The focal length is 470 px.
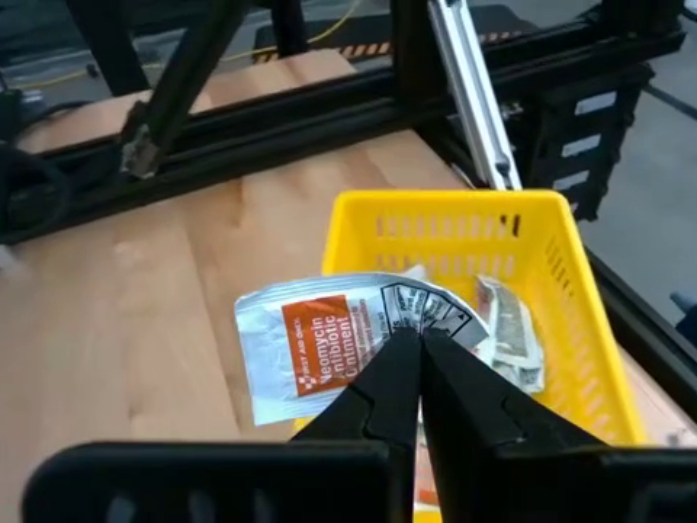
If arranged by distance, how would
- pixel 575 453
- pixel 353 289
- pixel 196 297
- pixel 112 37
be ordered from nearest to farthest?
pixel 575 453, pixel 353 289, pixel 196 297, pixel 112 37

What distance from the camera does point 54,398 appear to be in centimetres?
23.9

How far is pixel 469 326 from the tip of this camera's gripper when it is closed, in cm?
1.4

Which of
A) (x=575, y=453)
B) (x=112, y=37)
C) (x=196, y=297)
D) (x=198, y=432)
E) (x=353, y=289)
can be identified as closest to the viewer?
(x=575, y=453)

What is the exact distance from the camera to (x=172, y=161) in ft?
1.109

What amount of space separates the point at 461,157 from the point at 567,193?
8.32 inches

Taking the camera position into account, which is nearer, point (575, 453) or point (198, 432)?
point (575, 453)

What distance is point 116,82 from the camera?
2.532 ft

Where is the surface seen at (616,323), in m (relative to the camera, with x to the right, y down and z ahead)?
(0.141, 0.032, 0.237)

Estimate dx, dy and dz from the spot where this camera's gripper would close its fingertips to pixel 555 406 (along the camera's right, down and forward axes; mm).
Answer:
(74, 43, 91)

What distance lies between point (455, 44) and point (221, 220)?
193 mm

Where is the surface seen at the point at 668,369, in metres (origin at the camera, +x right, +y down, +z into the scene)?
(0.153, 0.052, 0.214)

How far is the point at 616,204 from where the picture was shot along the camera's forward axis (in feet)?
4.661

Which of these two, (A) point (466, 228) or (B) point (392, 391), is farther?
(A) point (466, 228)

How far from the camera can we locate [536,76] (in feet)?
1.286

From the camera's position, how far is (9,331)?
27.1 cm

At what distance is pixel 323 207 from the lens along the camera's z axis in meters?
0.322

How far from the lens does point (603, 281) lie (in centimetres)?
25.3

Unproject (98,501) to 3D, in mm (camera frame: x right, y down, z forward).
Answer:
(-19, 18, 36)

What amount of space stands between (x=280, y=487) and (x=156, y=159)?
31.8 centimetres

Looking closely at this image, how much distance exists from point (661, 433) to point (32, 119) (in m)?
0.497

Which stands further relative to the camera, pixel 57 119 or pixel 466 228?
pixel 57 119

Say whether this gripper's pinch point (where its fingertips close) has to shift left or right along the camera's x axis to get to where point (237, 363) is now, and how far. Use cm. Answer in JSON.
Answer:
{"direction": "left", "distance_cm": 7.3}

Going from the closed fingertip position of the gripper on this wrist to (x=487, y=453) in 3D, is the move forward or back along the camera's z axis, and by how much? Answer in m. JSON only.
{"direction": "back", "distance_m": 0.051}

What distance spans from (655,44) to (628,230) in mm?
1078

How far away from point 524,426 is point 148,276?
0.895ft

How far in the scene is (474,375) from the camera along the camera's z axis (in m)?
0.077
